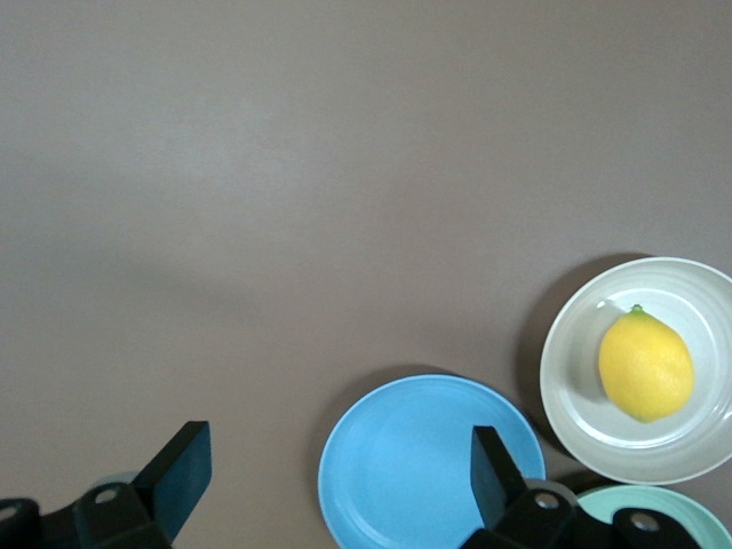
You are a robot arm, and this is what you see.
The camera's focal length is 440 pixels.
| up/down move to align with the beige plate at (699, 304) (tool frame) | Up 2.1 cm |
| the empty blue plate at (424, 462) offset from fingertips | Right 6.1 cm, then down 12.6 cm, then forward 23.0 cm |
| the yellow lemon at (645, 365) observed depth | 33.0 cm |
| side offset the beige plate at (699, 304) | Right 29.6 cm |
